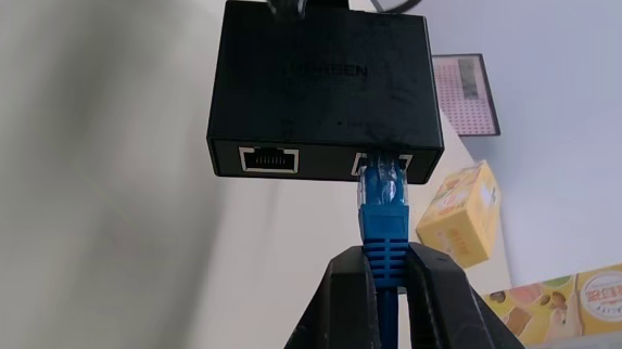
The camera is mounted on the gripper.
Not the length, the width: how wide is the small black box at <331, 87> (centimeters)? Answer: Roughly 6.3 cm.
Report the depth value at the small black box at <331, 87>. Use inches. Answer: The depth is 4.8 in.
